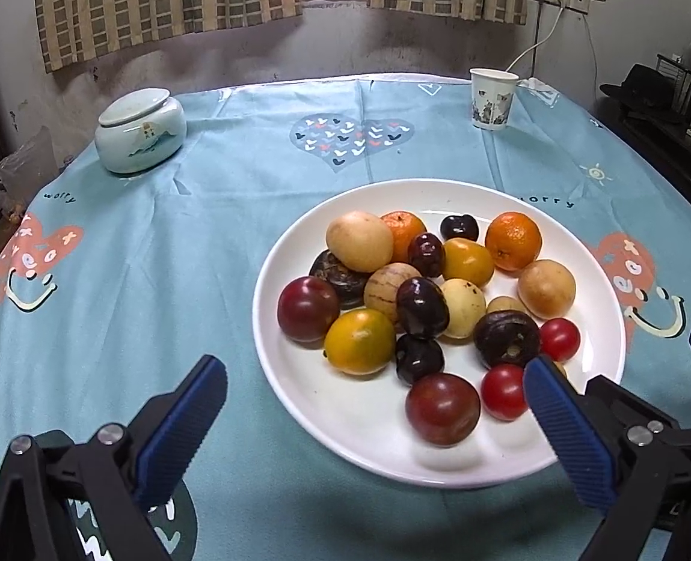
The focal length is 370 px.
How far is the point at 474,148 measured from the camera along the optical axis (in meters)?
0.429

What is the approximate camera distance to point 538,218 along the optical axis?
0.936 ft

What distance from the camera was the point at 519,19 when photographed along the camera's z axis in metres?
0.779

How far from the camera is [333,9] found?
0.867m

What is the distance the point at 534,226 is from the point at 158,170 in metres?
0.436

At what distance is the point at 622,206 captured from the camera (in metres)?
0.333

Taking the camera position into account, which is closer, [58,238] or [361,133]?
[58,238]

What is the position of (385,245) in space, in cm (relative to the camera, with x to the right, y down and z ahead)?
(2.6, -2.3, 24.0)

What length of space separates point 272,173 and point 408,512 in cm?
35.7

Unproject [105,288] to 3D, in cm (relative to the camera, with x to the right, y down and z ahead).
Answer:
(-21.8, 1.1, 28.5)

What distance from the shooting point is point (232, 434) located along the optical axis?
20.4 centimetres

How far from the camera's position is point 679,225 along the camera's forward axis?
29.6 centimetres

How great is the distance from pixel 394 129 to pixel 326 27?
0.705 meters

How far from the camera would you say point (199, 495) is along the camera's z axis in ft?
0.578

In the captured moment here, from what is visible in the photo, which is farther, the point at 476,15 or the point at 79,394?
the point at 476,15

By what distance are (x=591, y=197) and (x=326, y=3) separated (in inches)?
36.82

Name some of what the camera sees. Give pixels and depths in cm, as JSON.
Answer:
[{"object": "lid", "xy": [133, 105], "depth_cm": 38.9}, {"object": "wide white ceramic plate", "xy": [308, 255], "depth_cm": 28.0}]
